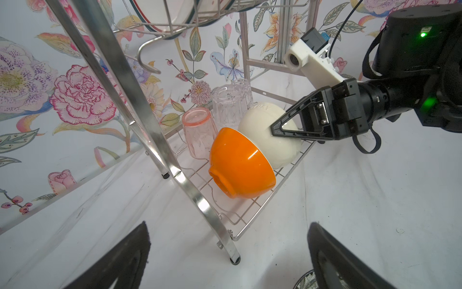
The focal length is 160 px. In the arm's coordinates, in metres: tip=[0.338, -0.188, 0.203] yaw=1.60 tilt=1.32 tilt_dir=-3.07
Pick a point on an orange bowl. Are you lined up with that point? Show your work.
Orange bowl: pixel (240, 162)
Going straight down, the gripper lands: below the picture
Error right in the picture: about 0.009 m
Error up in the picture: about 0.104 m
Picture right, in the arm's axes = (cos(yaw), sin(yaw)) = (cos(1.60), sin(1.60)) = (-0.029, 1.000)
Picture up, in the arm's axes = (-sin(yaw), cos(yaw)) = (-1.000, -0.029)
Move = error right * picture right + error up * picture up = 0.009 * (-0.029, 1.000) + 0.104 * (-1.000, -0.029) = (-0.104, 0.006) m
Target = tip + move = (0.338, -0.188) + (-0.104, 0.006) = (0.234, -0.182) m
Distance to move = sqrt((-0.104)^2 + 0.006^2) = 0.104 m
Lined up (within 0.02 m)? 0.104 >= 0.02, so no
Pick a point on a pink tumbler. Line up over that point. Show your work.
Pink tumbler: pixel (199, 133)
Going straight down, the gripper lands: below the picture
Error right in the picture: about -0.065 m
Error up in the picture: about 0.200 m
Picture right, in the arm's axes = (cos(yaw), sin(yaw)) = (cos(1.60), sin(1.60)) = (-0.029, 1.000)
Picture up, in the arm's axes = (-sin(yaw), cos(yaw)) = (-1.000, -0.029)
Move = error right * picture right + error up * picture up = -0.065 * (-0.029, 1.000) + 0.200 * (-1.000, -0.029) = (-0.198, -0.071) m
Target = tip + move = (0.338, -0.188) + (-0.198, -0.071) = (0.140, -0.259) m
Distance to move = sqrt((-0.198)^2 + (-0.071)^2) = 0.210 m
Lined up before the move (within 0.02 m)? 0.210 >= 0.02, so no
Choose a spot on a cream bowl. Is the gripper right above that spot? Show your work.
Cream bowl: pixel (259, 117)
Going straight down, the gripper lands: below the picture
Error right in the picture: about 0.043 m
Error up in the picture: about 0.172 m
Picture right, in the arm's axes = (cos(yaw), sin(yaw)) = (cos(1.60), sin(1.60)) = (-0.029, 1.000)
Picture up, in the arm's axes = (-sin(yaw), cos(yaw)) = (-1.000, -0.029)
Move = error right * picture right + error up * picture up = 0.043 * (-0.029, 1.000) + 0.172 * (-1.000, -0.029) = (-0.173, 0.038) m
Target = tip + move = (0.338, -0.188) + (-0.173, 0.038) = (0.165, -0.150) m
Distance to move = sqrt((-0.173)^2 + 0.038^2) = 0.177 m
Lined up (within 0.02 m)? 0.177 >= 0.02, so no
